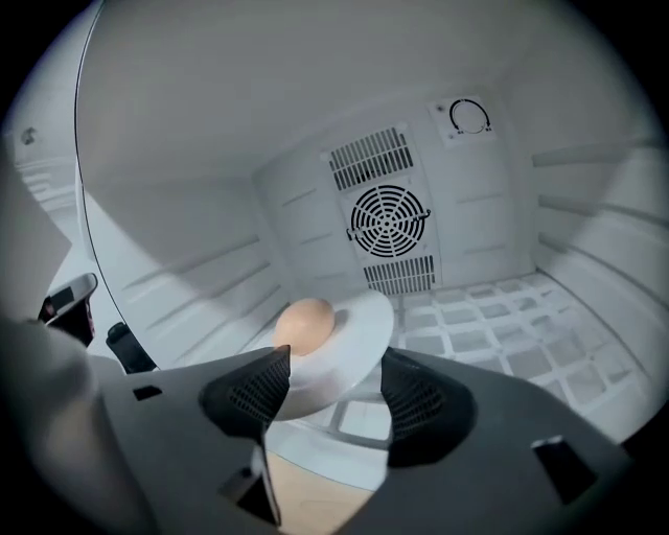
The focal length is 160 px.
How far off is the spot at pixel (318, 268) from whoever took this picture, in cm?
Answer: 22.5 centimeters
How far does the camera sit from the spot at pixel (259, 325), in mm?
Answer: 195 millimeters
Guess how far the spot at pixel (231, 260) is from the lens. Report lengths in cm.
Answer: 17.3 centimeters
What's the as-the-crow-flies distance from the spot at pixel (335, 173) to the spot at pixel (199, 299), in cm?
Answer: 20.2 centimeters
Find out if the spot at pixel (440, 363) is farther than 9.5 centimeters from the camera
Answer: no
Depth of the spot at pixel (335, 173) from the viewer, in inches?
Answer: 6.5 inches
